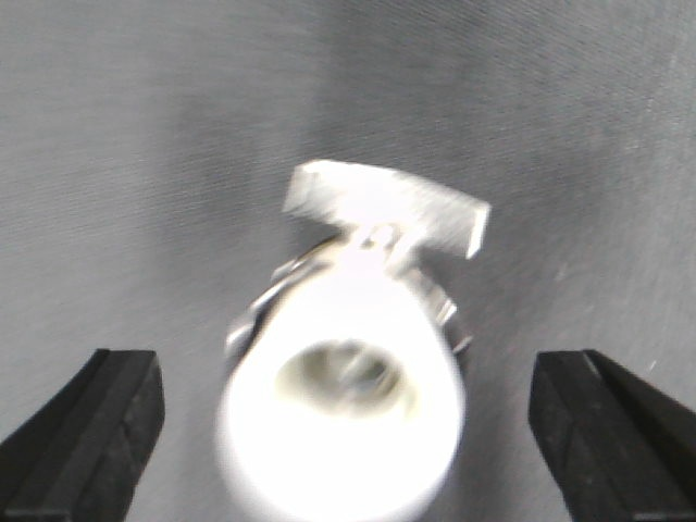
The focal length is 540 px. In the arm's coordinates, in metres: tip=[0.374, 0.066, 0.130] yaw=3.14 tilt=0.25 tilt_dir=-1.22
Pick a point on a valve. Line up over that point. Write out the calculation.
Valve: pixel (348, 381)
Going straight down, the gripper lands at: (351, 355)
Error right in the image: about -0.003 m
Error up in the image: about -0.025 m
Image right, in the arm's axes = (cos(yaw), sin(yaw)) = (cos(3.14), sin(3.14)) = (-1.000, 0.002)
Image up, in the arm's axes = (-sin(yaw), cos(yaw)) = (-0.002, -1.000)
Move = error right * image right + error up * image up = -0.003 * (-1.000, 0.002) + (-0.025) * (-0.002, -1.000) = (0.003, 0.025) m
Target = tip + move = (0.374, 0.066) + (0.003, 0.025) = (0.377, 0.091) m
Length of the move = sqrt(0.003^2 + 0.025^2) = 0.025 m
Lined up before moving (within 0.02 m)? 0.025 >= 0.02, so no
